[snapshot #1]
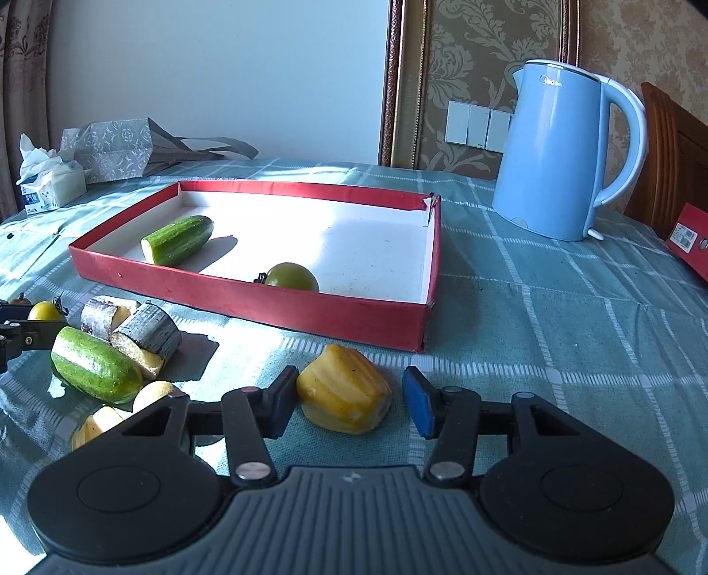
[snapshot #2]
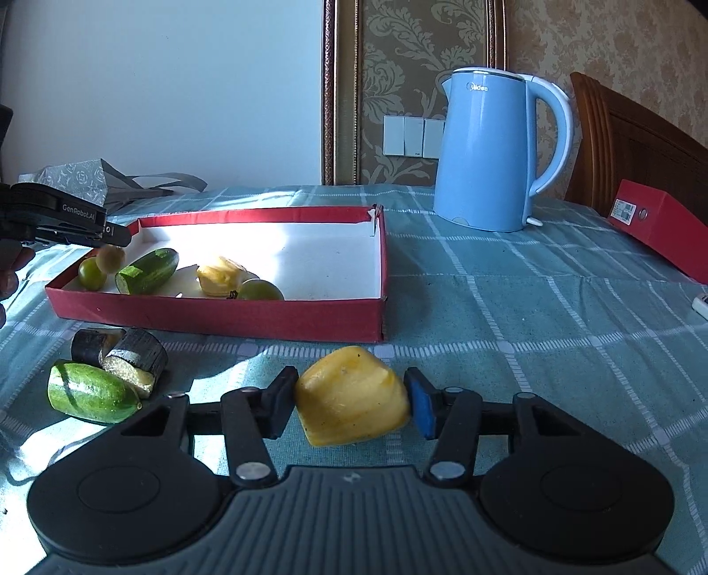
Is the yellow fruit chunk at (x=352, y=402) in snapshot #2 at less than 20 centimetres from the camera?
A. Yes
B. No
A
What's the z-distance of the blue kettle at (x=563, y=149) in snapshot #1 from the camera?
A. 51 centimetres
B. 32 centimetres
B
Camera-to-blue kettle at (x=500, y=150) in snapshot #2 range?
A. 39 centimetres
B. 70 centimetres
A
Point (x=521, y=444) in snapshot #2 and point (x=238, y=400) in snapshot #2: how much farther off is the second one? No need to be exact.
3 centimetres.
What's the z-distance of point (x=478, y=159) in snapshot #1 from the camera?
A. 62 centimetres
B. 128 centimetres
A
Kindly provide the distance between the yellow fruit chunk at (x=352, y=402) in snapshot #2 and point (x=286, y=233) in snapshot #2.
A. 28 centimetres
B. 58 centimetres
A
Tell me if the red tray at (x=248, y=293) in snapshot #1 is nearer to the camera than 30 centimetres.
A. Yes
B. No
A
